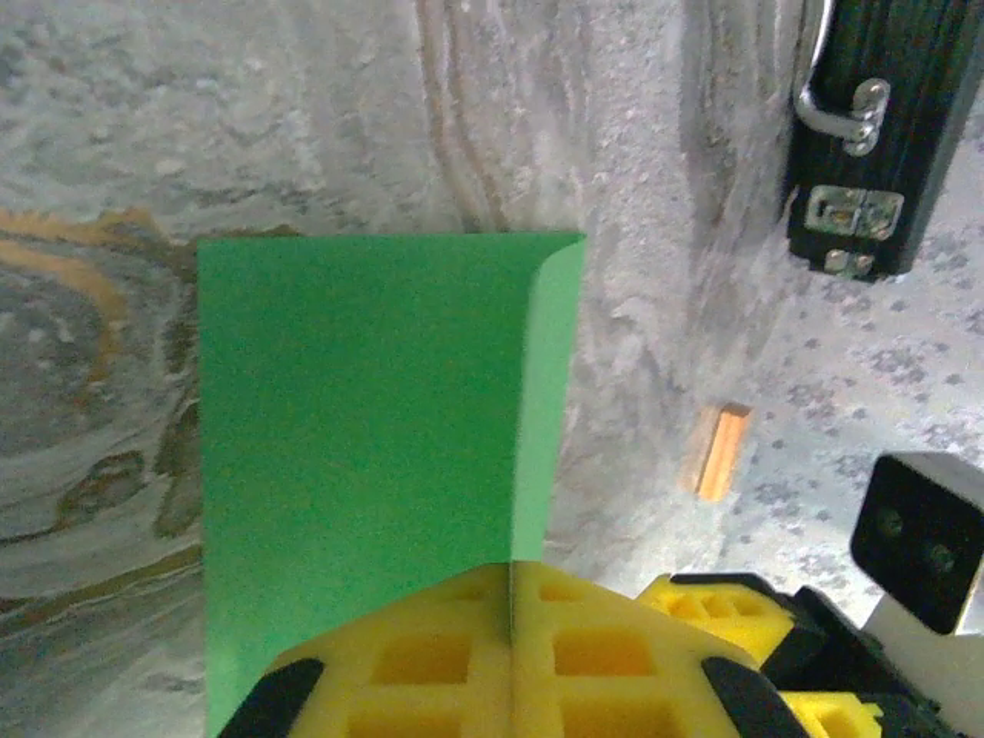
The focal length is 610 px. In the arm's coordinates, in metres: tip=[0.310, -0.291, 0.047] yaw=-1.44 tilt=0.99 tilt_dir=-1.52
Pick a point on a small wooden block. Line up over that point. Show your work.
Small wooden block: pixel (732, 422)
Where the gripper would land: (359, 517)
Offset right in the picture ≈ 0.285 m
Offset up in the picture ≈ -0.138 m (measured in the arm's xy plane; from this camera angle, the point appears above the landing spot)
Picture right, in the arm's axes = (cos(yaw), sin(yaw)) = (cos(-1.44), sin(-1.44)) = (0.130, -0.991)
Picture up, in the arm's axes = (-sin(yaw), cos(yaw)) = (0.991, 0.130)
Move = offset right × picture right + offset up × picture up = 0.285 × (0.130, -0.991) + (-0.138) × (0.991, 0.130) = (-0.100, -0.300) m
Target = tip + move = (0.310, -0.291) + (-0.100, -0.300) = (0.210, -0.591) m
Distance to move = √((-0.100)² + (-0.300)²) = 0.316 m
Already lined up (within 0.02 m)? 0.316 ≥ 0.02, so no
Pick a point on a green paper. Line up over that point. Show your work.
Green paper: pixel (385, 372)
Where the gripper would land: (359, 517)
Offset right in the picture ≈ -0.005 m (measured in the arm's xy plane; from this camera angle, the point appears right of the landing spot)
Offset up in the picture ≈ 0.038 m
Picture right, in the arm's axes = (cos(yaw), sin(yaw)) = (cos(-1.44), sin(-1.44)) = (0.130, -0.991)
Picture up, in the arm's axes = (-sin(yaw), cos(yaw)) = (0.991, 0.130)
Move = offset right × picture right + offset up × picture up = -0.005 × (0.130, -0.991) + 0.038 × (0.991, 0.130) = (0.037, 0.010) m
Target = tip + move = (0.310, -0.291) + (0.037, 0.010) = (0.347, -0.281) m
Distance to move = √(0.037² + 0.010²) = 0.038 m
Already lined up (within 0.02 m)? 0.038 ≥ 0.02, so no
